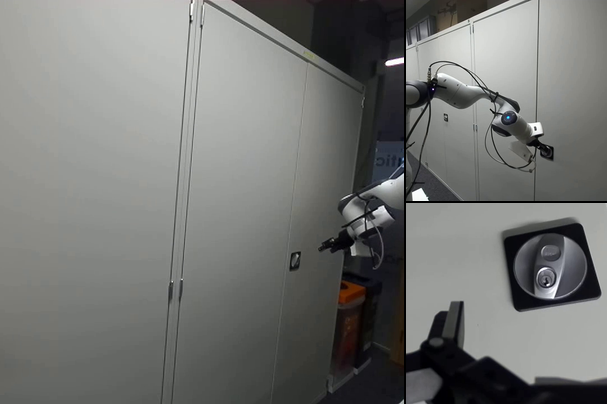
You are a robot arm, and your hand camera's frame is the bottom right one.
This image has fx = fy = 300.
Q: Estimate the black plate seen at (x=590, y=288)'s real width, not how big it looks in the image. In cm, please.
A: A gripper closing on the black plate seen at (x=590, y=288) needs an opening of about 8.8 cm.
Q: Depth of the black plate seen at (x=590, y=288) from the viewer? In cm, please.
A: By my estimate, the black plate seen at (x=590, y=288) is 29.6 cm from the camera.
